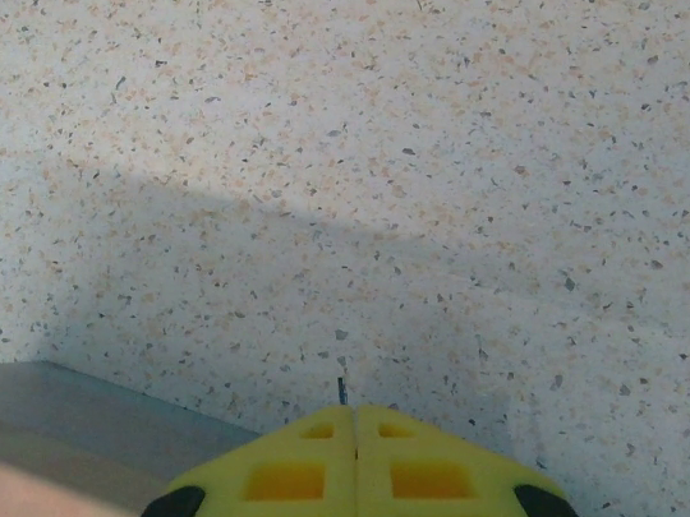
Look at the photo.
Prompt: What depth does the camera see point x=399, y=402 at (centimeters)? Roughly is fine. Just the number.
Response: 17

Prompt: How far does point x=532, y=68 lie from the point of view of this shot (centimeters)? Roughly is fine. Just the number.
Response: 18

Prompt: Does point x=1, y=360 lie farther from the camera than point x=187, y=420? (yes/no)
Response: Yes.

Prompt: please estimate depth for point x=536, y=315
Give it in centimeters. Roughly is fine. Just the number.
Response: 16

